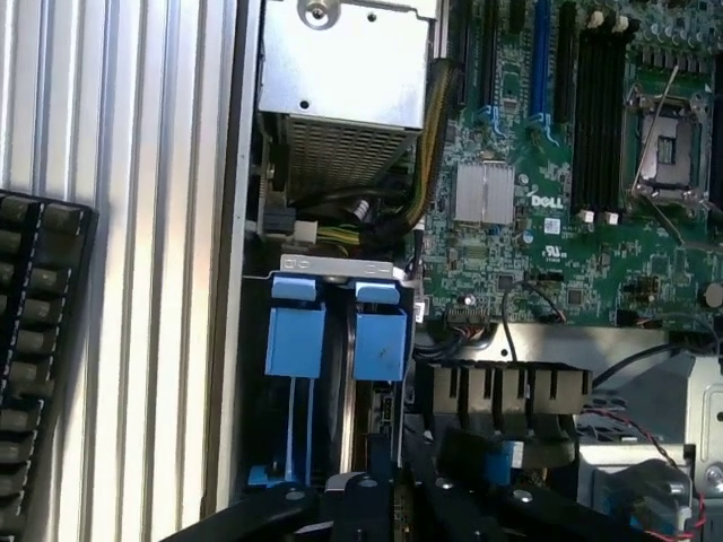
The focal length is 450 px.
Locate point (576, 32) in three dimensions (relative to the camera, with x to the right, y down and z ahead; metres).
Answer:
(0.162, -0.184, 0.331)

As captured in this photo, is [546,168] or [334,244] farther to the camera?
[546,168]

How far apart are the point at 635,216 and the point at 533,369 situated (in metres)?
0.175

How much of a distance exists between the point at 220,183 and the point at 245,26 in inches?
6.96

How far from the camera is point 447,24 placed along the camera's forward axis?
312mm

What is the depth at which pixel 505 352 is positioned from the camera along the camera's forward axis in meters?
0.335

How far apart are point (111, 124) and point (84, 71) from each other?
3.9 cm

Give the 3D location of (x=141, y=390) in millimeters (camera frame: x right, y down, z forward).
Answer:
(-153, 80, 309)

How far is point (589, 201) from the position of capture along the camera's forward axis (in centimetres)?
32.9

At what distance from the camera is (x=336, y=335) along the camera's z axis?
0.650 feet

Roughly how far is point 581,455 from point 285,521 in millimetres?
211

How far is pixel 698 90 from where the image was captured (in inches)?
13.75

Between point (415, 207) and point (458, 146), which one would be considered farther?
point (458, 146)

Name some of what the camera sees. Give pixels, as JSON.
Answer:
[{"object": "skewed approach cd snag wires", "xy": [506, 307]}]

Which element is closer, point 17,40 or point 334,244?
point 334,244

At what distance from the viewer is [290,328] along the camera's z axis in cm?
16.8

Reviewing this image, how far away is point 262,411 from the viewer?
19.7cm

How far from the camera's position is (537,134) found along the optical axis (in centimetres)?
32.7
